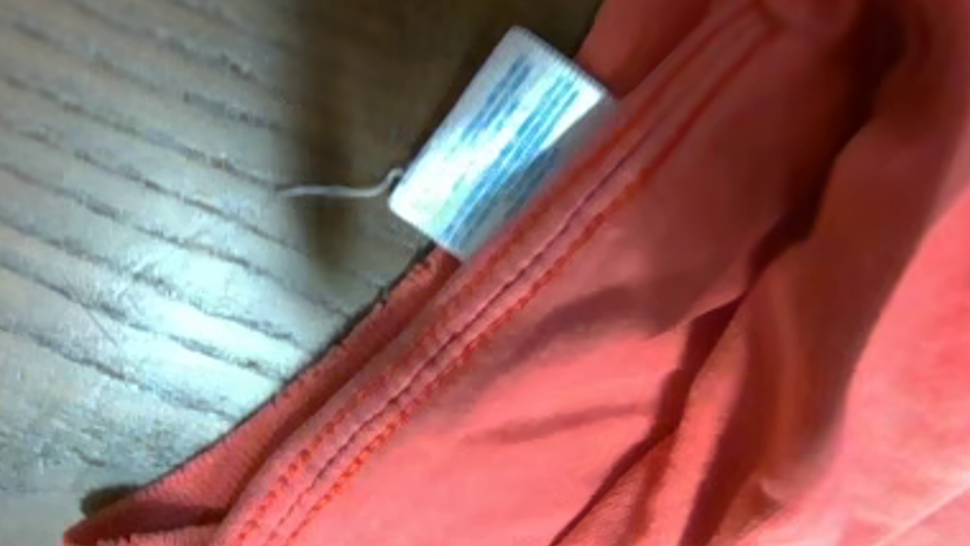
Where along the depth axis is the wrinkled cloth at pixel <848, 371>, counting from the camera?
Maybe 12.5 centimeters.
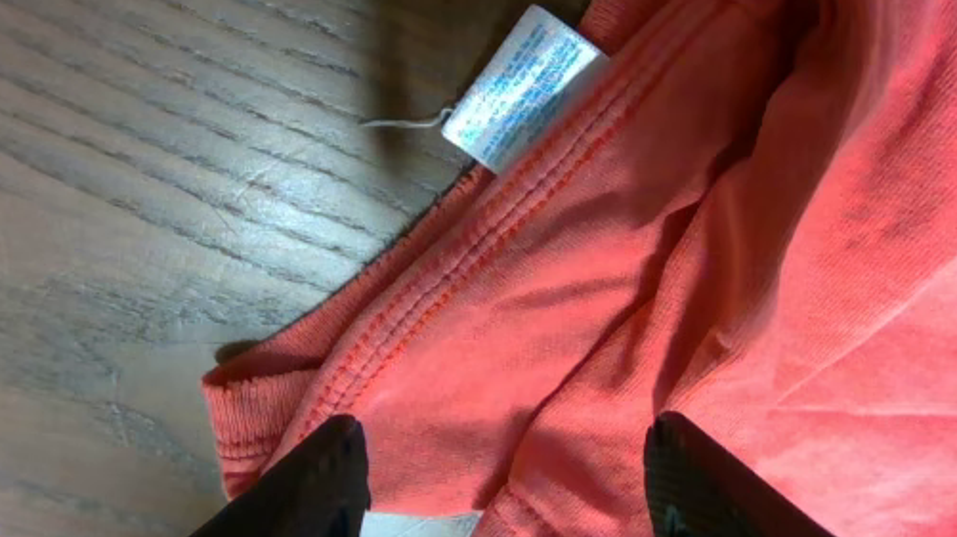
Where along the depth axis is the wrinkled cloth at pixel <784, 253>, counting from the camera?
Maybe 12.3 centimeters.
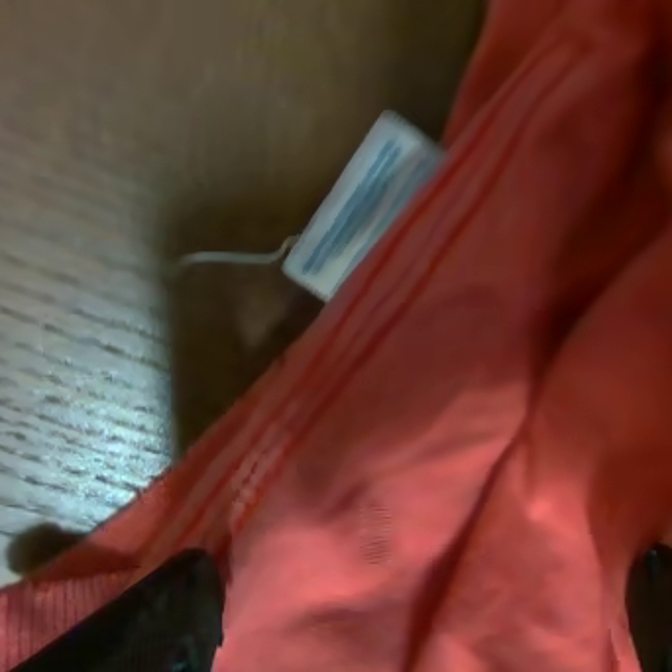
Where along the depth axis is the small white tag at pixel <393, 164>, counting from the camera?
Maybe 11.2 centimeters.
